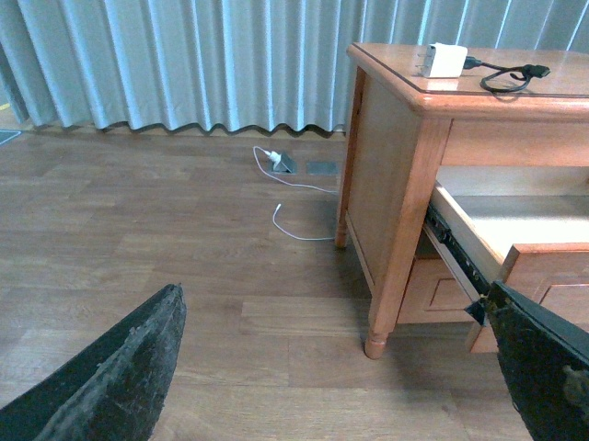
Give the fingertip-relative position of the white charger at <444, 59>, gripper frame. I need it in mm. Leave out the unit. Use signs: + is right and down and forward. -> 177, -23, 412
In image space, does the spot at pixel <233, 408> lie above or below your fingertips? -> below
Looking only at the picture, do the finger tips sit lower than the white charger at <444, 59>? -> yes
